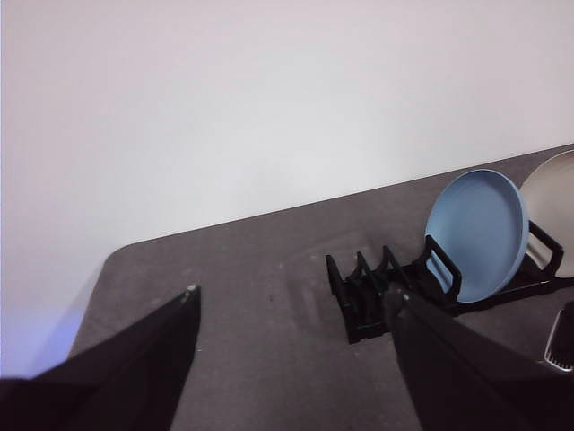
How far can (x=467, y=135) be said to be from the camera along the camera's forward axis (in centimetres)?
92.4

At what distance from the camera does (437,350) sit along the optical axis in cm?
9.6

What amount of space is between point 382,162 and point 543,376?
0.890 metres

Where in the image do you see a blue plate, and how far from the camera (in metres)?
(474, 234), 0.628 metres

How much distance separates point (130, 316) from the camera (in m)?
0.732

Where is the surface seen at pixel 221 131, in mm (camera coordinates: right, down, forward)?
(-149, -174, 837)

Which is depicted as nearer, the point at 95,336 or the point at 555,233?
the point at 555,233

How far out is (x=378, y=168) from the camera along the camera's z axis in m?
0.936

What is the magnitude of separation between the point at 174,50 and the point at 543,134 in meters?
0.833

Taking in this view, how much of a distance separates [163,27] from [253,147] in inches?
10.85

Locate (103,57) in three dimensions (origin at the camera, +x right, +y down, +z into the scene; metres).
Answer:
(-0.345, -0.287, 0.743)

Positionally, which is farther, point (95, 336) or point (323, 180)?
point (323, 180)

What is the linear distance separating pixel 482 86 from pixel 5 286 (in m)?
1.142

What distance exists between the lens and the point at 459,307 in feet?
1.998

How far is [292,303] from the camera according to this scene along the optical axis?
0.692 meters

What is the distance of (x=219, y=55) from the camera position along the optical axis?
767 millimetres

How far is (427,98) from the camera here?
0.865 m

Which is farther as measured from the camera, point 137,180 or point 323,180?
point 323,180
